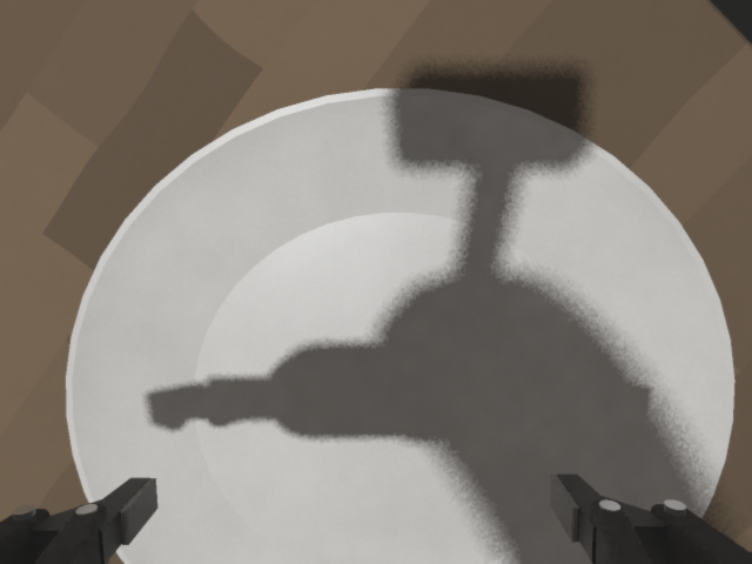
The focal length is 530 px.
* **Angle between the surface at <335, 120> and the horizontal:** 27 degrees
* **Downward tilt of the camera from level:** 75 degrees
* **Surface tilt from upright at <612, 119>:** 90 degrees
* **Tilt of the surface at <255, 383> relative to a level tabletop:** 0 degrees
